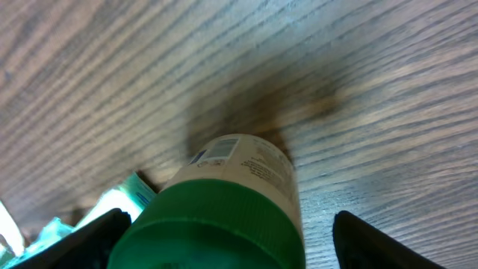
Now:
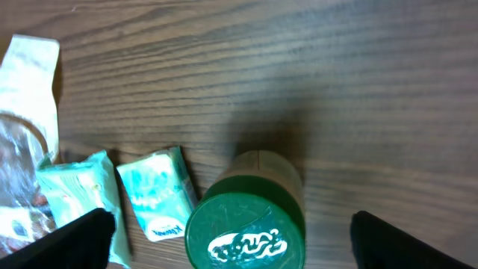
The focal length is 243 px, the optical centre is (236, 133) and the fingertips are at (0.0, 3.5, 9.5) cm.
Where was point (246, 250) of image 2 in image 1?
out of view
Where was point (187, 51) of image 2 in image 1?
[85, 55]
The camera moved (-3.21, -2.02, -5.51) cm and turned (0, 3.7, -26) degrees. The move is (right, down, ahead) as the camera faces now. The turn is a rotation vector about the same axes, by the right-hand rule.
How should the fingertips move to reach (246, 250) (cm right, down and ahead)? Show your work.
Same point in image 1: out of view, so can't triangulate
Estimated depth: about 12.4 cm
Right of the camera = (x - centre x) * depth / focal length = (246 - 236) * 12.4 / 243 = 0.5 cm
Down from the camera = (y - centre y) * depth / focal length = (250 - 133) * 12.4 / 243 = 6.0 cm
From the fingertips = (right, down, depth) - fingertips = (0.5, 6.0, 12.4) - (0.0, 3.5, 9.5) = (0.5, 2.5, 2.9) cm
Between the fingers? no
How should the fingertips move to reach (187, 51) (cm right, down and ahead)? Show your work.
Same point in image 1: (85, 55)
Lens distortion: small
With the camera's turn undone = (85, 55) rotated by (0, -3.7, 26) degrees = (115, -12)
Disparity in x = 115 - 187 = -72 px
Pixels from centre = 115 - 236 = -121 px
Depth = (focal length * move right - pixels from centre * move ahead) / disparity = (243 * (-3.21) - (-121) * (-5.51)) / (-72) = (-780.03 - 666.71) / (-72) = -1446.74 / (-72) = 20.1 cm
Right of the camera = (x - centre x) * depth / focal length = (187 - 236) * 20.1 / 243 = -4.1 cm
Down from the camera = (y - centre y) * depth / focal length = (51 - 133) * 20.1 / 243 = -6.8 cm
From the fingertips = (right, down, depth) - fingertips = (-4.1, -6.8, 20.1) - (0.0, 3.5, 9.5) = (-4.1, -10.3, 10.6) cm
Between the fingers? no
